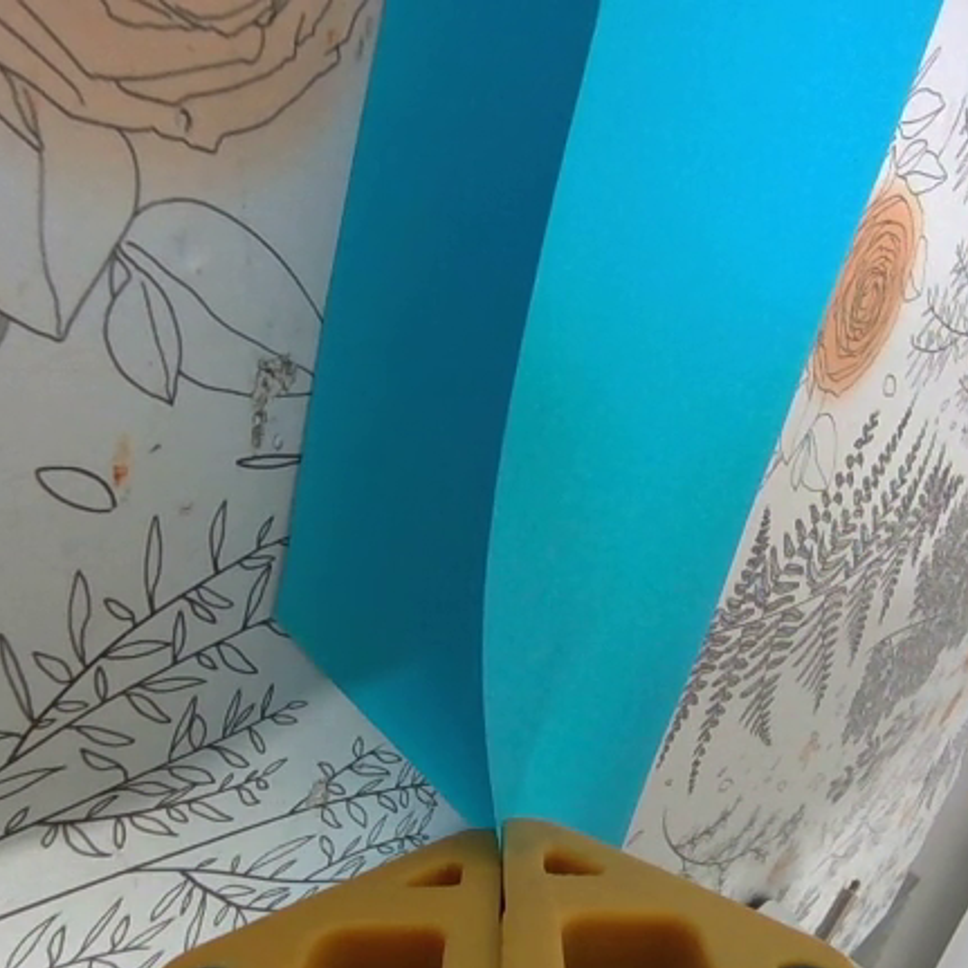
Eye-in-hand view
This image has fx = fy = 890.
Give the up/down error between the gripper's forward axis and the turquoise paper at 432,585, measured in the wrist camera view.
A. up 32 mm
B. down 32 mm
A. up 32 mm
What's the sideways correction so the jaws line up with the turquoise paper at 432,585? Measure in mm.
left 7 mm
